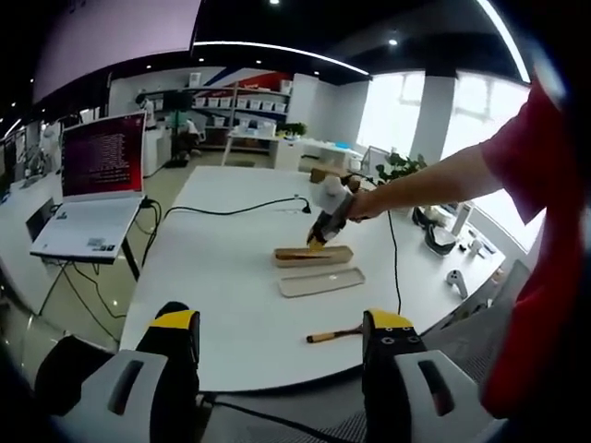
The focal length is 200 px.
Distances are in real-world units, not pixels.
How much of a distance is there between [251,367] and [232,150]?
5.419 m

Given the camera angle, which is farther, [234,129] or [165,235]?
[234,129]

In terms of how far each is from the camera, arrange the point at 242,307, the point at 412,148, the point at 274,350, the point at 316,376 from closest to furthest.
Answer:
the point at 316,376 → the point at 274,350 → the point at 242,307 → the point at 412,148

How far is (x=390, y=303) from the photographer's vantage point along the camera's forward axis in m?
0.432

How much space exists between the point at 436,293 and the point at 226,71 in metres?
6.633

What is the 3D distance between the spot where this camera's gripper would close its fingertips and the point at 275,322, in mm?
273

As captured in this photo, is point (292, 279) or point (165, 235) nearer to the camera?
point (292, 279)

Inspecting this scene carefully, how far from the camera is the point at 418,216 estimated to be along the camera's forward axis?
954 mm

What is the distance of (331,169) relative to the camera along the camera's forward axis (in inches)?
47.01

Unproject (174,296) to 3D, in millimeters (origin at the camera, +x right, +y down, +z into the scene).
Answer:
(-248, 157, 349)

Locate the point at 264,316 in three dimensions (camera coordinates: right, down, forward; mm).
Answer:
(-49, 187, 364)

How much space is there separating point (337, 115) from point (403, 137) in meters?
2.973

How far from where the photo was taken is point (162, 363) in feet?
0.165

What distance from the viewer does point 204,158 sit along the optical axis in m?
4.519

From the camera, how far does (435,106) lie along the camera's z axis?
2.010 meters

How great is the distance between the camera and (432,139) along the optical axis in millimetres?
2237

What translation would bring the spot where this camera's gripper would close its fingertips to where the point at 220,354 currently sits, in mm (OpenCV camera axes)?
(-117, 178, 146)

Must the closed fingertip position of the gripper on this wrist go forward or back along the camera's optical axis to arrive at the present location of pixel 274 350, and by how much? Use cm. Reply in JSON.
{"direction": "forward", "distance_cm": 17.6}

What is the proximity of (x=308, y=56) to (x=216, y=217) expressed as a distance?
557.6 cm

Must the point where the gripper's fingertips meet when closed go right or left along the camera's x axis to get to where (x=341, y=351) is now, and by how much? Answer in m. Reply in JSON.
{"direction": "right", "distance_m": 0.104}

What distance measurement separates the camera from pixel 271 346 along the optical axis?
30.5 centimetres

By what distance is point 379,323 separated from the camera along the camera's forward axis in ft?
0.290

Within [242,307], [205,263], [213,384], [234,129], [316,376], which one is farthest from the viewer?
[234,129]

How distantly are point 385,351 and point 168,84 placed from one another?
6998mm

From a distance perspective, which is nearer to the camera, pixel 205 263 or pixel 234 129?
pixel 205 263

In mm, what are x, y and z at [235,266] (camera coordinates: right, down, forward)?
(-133, 106, 472)

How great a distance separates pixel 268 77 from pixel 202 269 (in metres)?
6.231
